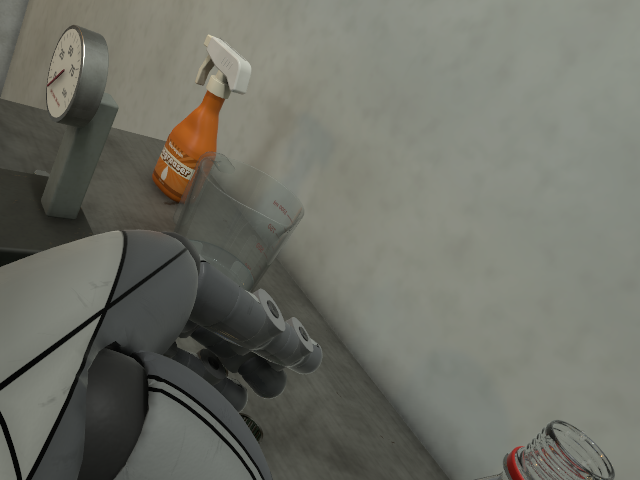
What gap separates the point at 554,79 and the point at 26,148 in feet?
2.07

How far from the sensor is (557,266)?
505mm

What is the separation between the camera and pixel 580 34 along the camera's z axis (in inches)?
20.14

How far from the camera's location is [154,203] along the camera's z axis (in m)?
0.73

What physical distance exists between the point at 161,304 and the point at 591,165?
0.49m

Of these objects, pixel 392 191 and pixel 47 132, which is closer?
pixel 392 191

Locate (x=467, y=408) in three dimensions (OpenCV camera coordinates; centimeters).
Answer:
(15.4, 17.6, 55.4)

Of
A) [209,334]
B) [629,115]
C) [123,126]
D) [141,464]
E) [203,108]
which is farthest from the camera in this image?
[123,126]

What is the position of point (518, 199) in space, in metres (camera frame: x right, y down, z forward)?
(0.202, -0.041, 0.538)

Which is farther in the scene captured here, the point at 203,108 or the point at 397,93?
the point at 203,108

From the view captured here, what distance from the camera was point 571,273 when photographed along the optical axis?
495 mm

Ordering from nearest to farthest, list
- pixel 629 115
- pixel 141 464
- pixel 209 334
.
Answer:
pixel 141 464
pixel 209 334
pixel 629 115

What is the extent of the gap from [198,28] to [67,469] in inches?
42.04

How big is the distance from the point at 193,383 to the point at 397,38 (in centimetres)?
65.7

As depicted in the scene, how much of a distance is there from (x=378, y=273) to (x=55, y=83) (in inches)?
15.84

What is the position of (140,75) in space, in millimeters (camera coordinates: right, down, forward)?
(-399, -366, 1178)

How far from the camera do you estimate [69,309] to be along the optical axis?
0.08 metres

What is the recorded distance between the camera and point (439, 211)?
1.975ft

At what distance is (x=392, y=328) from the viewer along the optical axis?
2.071ft

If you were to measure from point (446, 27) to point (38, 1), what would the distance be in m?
1.69

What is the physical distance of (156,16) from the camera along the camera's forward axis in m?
1.15

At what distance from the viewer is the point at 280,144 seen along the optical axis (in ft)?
2.67

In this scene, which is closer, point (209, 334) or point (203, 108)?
point (209, 334)
